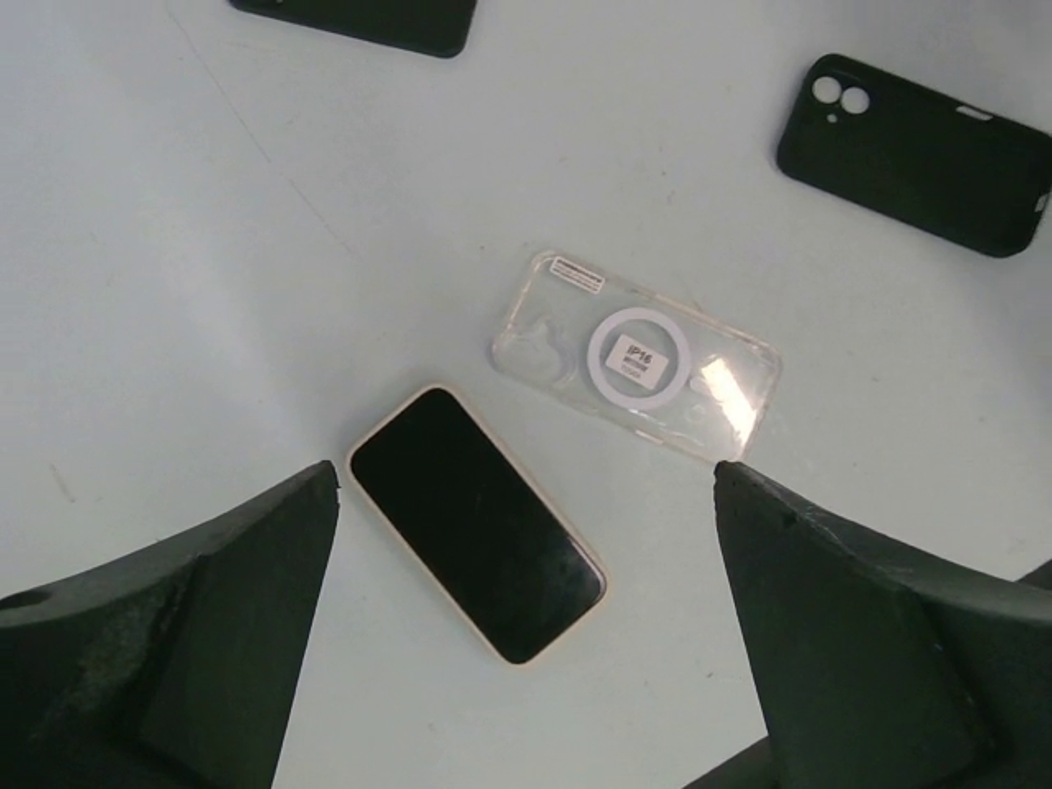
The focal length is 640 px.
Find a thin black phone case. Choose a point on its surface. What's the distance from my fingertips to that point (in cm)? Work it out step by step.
Where the fingertips would meet: at (523, 476), depth ≈ 14.9 cm
Thin black phone case: at (962, 173), depth ≈ 36.4 cm
Ahead = object depth - fingertip depth = 36.4 - 14.9 = 21.5 cm
Right of the fingertips ≈ 24.9 cm
Down from the fingertips ≈ -14.7 cm
Distance = √(ahead² + right² + down²) = √(21.5² + 24.9² + (-14.7)²) = 36.0 cm
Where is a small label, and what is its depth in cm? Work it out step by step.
Position in the image: (633, 360)
Edges: (614, 349), (661, 376)
Size in the image = √((661 - 614)² + (376 - 349)²) = 54 px
Actual size ≈ 3.0 cm
Distance = focal length · actual size / size in the image = 640 · 3.0 / 54 = 35.6 cm
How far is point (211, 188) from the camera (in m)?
0.365
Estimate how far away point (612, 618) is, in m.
0.350
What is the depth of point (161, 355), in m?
0.358
